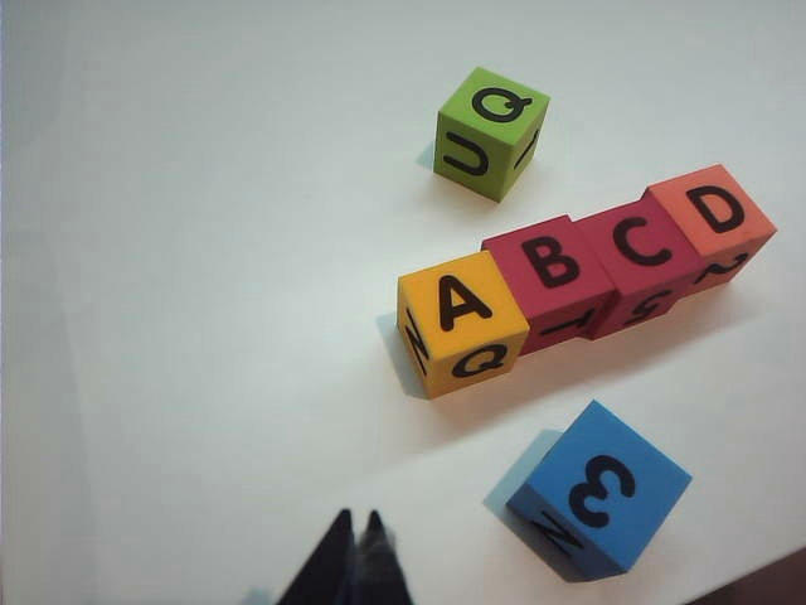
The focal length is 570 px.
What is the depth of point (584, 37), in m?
0.46
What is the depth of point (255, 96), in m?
0.42
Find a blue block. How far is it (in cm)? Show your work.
Location: (602, 490)
Edge pixels: (558, 547), (645, 441)
Size in the image = √((645 − 558)² + (547 − 441)²) = 137 px
Real size ≈ 6.1 cm
Depth = focal length × real size ÷ size in the image = 570 × 6.1 ÷ 137 = 25.4 cm
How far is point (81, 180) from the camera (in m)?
0.37
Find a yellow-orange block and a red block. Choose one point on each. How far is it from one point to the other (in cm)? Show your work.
Yellow-orange block: pixel (462, 327), depth ≈ 27.0 cm
Red block: pixel (561, 286), depth ≈ 28.3 cm
Difference across the image ≈ 5.3 cm
Depth difference = 28.3 − 27.0 = 1.3 cm
Total distance = √(difference across the image² + depth difference²) = √(5.3² + 1.3²) = 5.5 cm
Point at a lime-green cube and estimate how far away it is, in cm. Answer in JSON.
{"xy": [491, 120], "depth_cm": 34.1}
